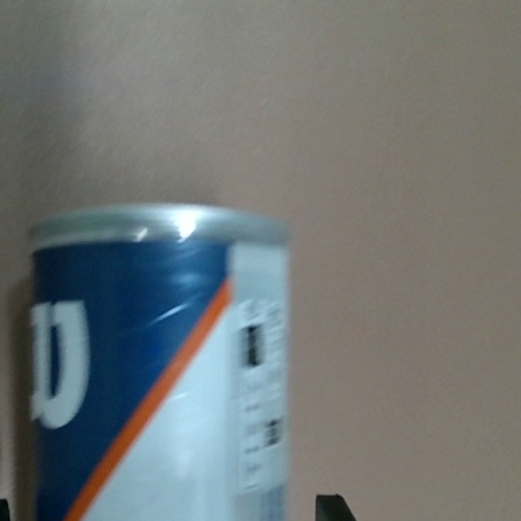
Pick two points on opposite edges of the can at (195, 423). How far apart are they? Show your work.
True span ≈ 7.5 cm
Opposite edges: (32, 423), (287, 423)
Apparent span = 287 - 32 = 255 px
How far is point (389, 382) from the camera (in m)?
0.228
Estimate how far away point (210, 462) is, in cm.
13.6
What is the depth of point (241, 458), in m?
0.141
